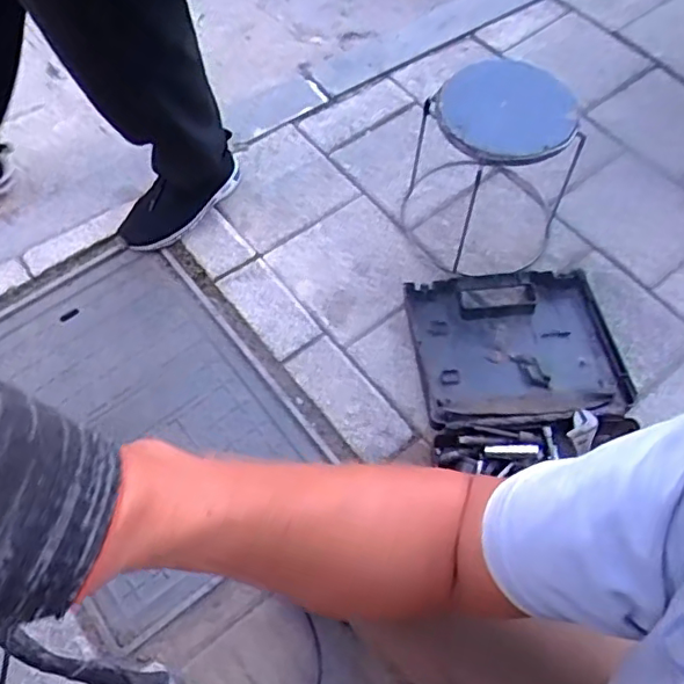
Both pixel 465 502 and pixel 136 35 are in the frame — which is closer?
pixel 465 502

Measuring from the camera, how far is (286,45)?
156.6 centimetres

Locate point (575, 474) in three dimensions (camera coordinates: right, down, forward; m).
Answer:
(0.127, 0.072, 0.359)

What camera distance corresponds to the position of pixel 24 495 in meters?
0.24

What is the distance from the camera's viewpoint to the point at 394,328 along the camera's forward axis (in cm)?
115.1

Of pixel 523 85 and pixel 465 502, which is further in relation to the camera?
pixel 523 85

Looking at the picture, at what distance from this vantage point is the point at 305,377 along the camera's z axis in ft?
3.65

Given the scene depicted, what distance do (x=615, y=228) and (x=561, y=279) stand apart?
190mm

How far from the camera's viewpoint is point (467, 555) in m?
0.40

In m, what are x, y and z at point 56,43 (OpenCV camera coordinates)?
(-0.369, -0.385, 0.856)

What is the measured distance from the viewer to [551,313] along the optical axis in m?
1.13

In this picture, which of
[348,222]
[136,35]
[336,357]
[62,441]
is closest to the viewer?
[62,441]

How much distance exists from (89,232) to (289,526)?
1.05m

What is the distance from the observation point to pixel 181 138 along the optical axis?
105.9 cm

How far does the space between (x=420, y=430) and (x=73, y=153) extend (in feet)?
3.00

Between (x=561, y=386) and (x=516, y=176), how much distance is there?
443mm

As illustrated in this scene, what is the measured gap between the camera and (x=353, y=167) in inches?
51.07

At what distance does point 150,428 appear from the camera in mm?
1078

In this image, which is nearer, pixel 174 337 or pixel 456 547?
pixel 456 547

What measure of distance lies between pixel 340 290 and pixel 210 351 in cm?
25.3

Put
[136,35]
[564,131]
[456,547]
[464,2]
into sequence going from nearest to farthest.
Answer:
[456,547] < [136,35] < [564,131] < [464,2]

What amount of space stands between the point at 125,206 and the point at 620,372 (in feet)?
3.09

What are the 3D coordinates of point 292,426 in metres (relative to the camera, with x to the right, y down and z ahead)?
(-0.081, 0.138, 1.089)
